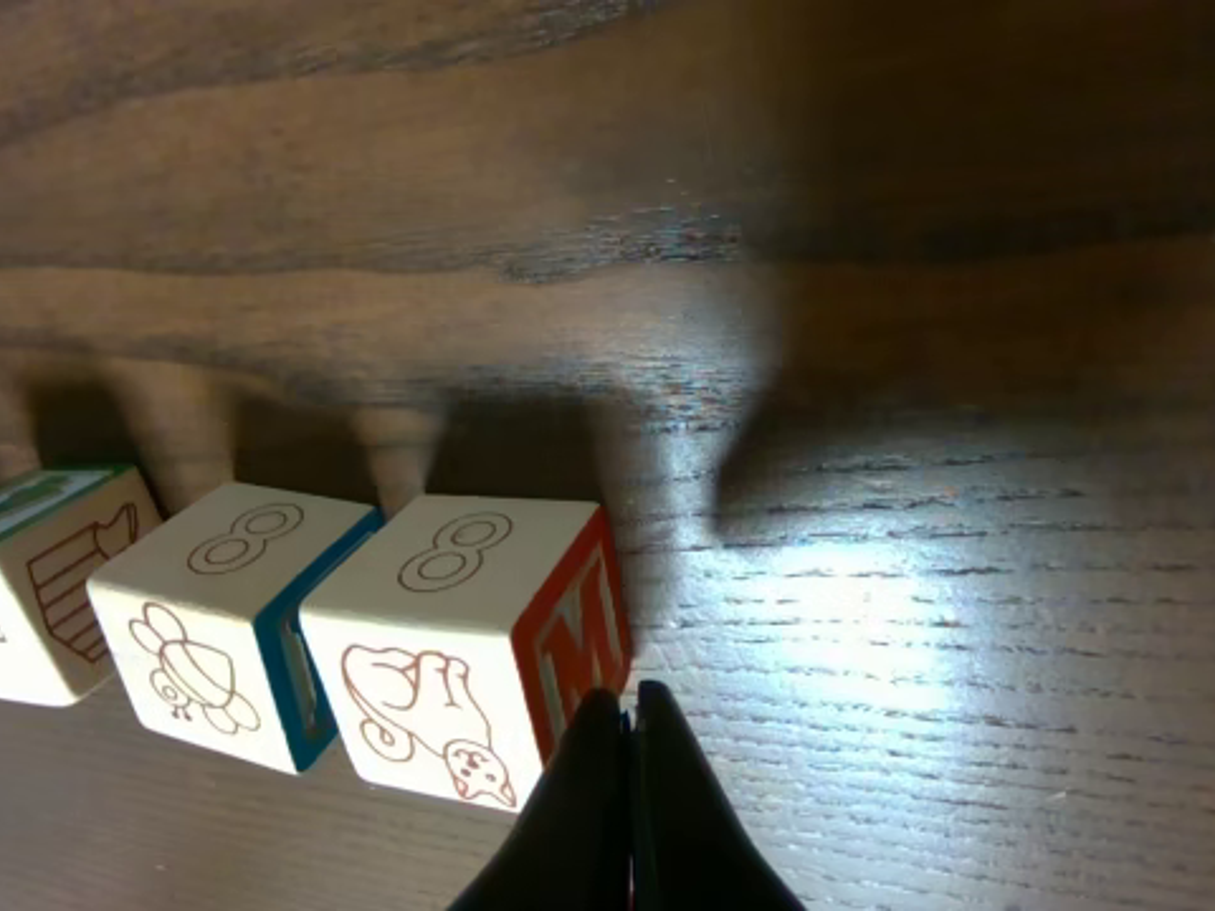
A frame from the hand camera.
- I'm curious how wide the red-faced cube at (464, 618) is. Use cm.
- About 4.4 centimetres
